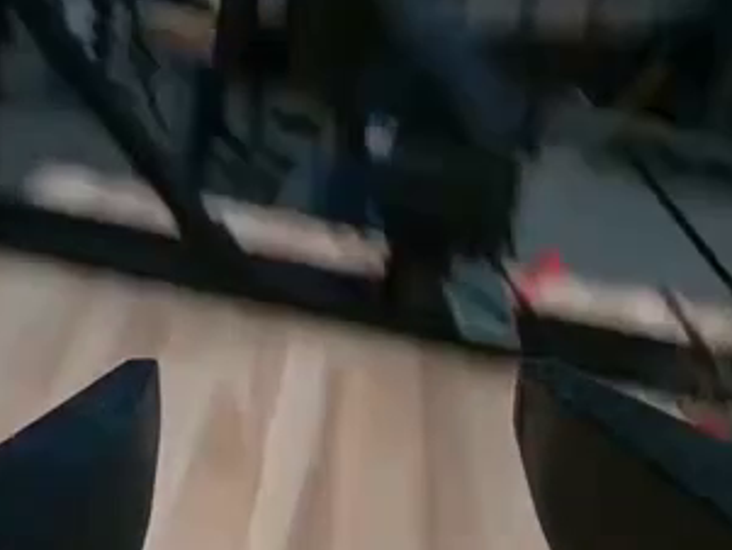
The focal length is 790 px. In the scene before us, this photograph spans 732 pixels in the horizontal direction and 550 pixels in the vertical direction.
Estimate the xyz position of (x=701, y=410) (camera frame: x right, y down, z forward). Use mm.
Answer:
(251, 102, 626)

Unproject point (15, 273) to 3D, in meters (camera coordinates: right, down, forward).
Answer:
(-0.267, -0.001, 0.581)

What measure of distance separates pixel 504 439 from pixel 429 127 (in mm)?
396

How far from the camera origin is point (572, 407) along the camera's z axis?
9.4cm

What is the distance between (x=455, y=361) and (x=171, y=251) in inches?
9.53

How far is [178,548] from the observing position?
1.279 feet

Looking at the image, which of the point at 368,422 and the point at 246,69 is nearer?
the point at 246,69

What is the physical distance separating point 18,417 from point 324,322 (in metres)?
0.251

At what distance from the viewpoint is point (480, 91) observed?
0.167 m

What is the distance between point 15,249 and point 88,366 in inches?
6.51

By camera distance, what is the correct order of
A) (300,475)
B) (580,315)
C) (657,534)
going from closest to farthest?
(657,534) → (300,475) → (580,315)

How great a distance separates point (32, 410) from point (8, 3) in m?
0.283

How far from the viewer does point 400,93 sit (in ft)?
0.611

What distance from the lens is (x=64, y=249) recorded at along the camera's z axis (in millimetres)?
608

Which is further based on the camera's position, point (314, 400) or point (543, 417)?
point (314, 400)

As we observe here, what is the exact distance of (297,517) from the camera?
0.430m

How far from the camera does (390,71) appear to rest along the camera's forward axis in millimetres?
188

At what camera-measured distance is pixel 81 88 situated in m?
0.564

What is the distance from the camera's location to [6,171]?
70.2cm

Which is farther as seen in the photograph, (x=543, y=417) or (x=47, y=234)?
(x=47, y=234)

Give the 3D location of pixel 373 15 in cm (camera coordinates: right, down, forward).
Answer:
(0.1, -6.2, 19.1)

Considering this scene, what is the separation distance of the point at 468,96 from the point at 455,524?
0.342 metres

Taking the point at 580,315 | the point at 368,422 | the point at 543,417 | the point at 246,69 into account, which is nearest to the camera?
the point at 543,417
